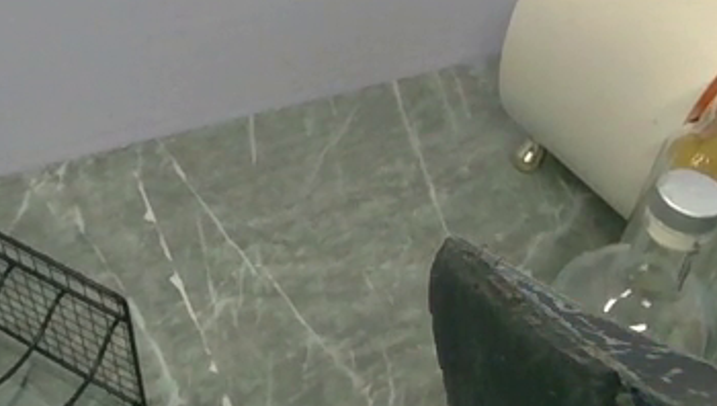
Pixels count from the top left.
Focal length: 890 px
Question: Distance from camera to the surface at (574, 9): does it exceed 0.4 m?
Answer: Yes

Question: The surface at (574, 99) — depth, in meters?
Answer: 0.678 m

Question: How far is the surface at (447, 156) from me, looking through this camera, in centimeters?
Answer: 81.5 cm

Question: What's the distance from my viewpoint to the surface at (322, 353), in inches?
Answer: 25.9 in

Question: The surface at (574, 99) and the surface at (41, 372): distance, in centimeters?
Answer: 43.4 cm

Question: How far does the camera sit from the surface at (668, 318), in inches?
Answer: 20.5 in

